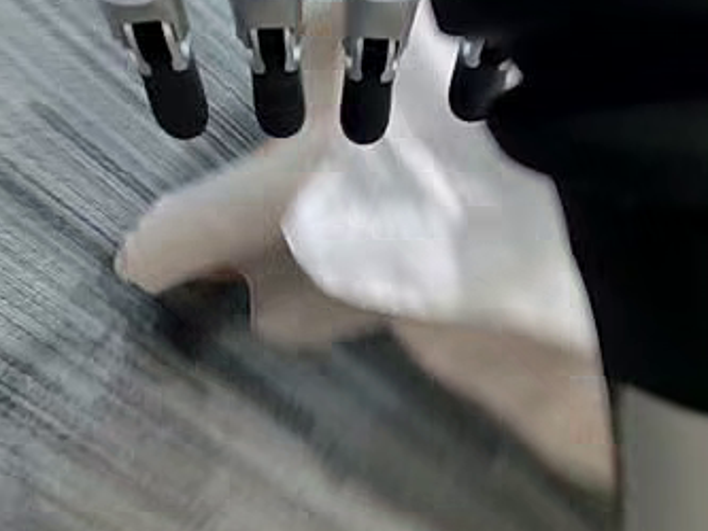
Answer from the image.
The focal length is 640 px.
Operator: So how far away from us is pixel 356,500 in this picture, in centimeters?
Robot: 68.7 centimeters
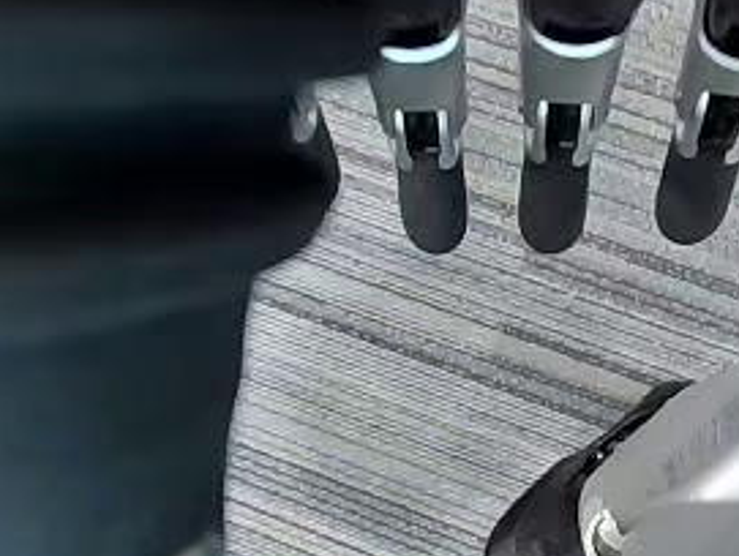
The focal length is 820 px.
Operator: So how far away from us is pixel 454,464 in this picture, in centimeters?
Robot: 58.0 centimeters
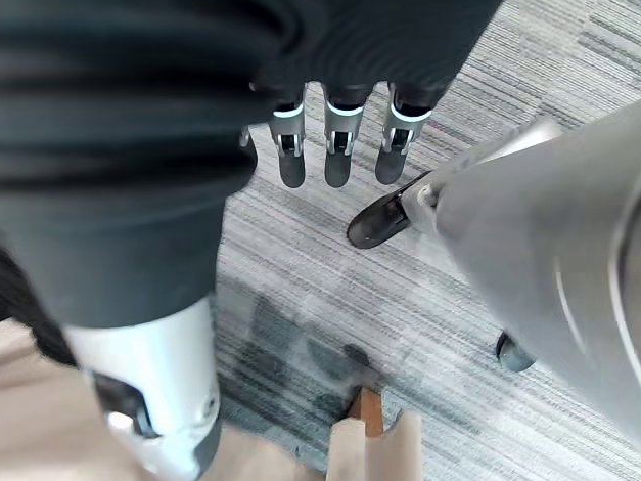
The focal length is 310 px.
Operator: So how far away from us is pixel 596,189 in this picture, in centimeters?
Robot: 12.0 centimeters
